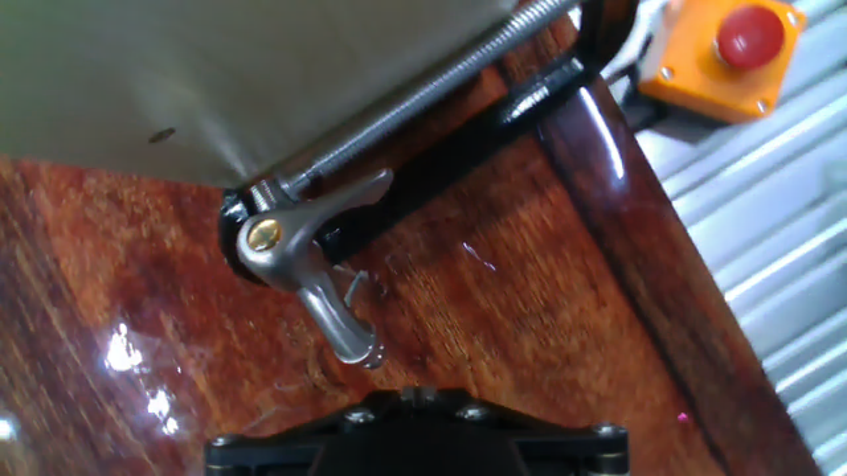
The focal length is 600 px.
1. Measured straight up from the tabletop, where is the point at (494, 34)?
Its height is 12.4 cm.
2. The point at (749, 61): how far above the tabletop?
Its height is 8.3 cm.
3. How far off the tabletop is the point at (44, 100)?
Its height is 30.6 cm.
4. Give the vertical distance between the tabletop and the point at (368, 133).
Its height is 12.5 cm.
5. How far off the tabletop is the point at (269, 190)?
It's 13.1 cm up.
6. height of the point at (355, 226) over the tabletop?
Its height is 3.9 cm.
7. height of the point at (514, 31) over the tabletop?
It's 12.3 cm up.
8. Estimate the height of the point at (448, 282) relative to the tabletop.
It's 0.0 cm up.
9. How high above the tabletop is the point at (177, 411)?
Its height is 0.0 cm.
